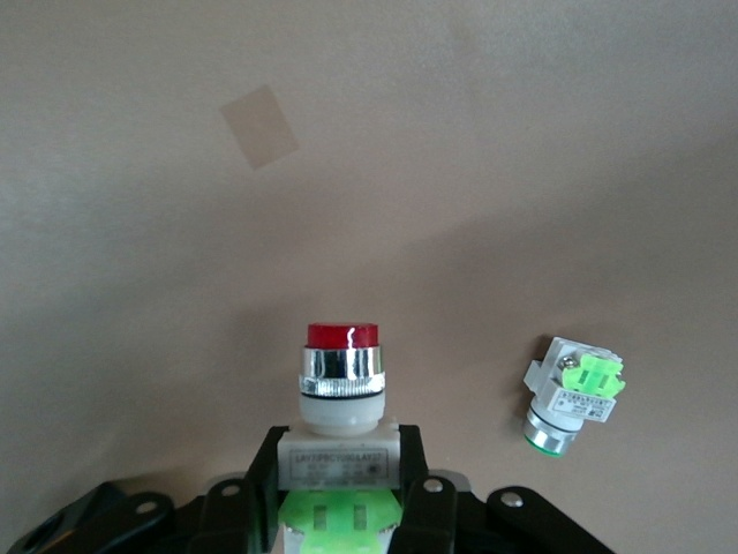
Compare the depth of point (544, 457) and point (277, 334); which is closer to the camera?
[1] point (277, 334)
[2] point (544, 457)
1
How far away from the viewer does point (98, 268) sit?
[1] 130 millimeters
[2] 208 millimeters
2
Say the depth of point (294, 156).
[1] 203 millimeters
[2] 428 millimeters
1
